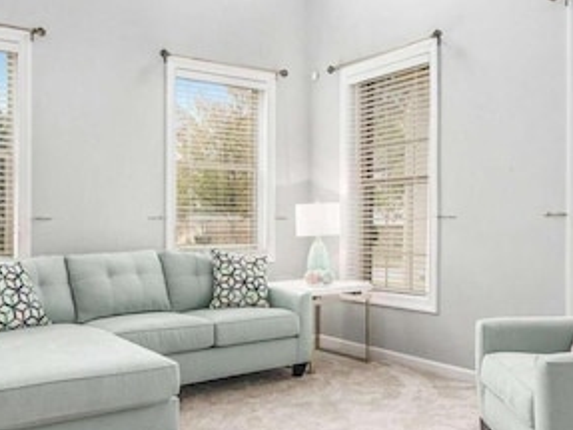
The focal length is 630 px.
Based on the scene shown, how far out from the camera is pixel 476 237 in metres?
4.27

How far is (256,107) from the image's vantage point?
5491 mm

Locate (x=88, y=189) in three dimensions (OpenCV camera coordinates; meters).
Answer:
(-1.42, -0.18, 4.48)

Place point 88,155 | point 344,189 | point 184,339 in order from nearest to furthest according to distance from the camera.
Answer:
point 184,339
point 88,155
point 344,189

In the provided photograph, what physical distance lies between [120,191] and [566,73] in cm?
302

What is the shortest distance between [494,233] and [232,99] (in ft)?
7.91

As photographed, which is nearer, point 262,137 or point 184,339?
point 184,339

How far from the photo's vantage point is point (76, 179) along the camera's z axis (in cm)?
444

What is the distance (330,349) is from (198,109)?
2.27 m

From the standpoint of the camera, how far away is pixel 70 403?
2.37m

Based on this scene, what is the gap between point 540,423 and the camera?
220cm

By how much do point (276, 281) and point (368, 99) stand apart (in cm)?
169

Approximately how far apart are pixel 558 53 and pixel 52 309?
339 cm

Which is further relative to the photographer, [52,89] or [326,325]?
[326,325]

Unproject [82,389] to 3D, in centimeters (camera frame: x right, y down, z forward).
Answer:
(-80, 69, 241)

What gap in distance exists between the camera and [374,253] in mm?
5164

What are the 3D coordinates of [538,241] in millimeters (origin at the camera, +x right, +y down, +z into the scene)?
(1524, 169, 3909)

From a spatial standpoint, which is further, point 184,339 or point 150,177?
point 150,177

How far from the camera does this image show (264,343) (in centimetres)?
409

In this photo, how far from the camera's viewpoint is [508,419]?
8.57 ft

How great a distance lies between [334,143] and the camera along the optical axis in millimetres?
5465

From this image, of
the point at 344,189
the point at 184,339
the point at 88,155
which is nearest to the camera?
the point at 184,339

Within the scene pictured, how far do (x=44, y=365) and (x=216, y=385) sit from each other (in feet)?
5.80
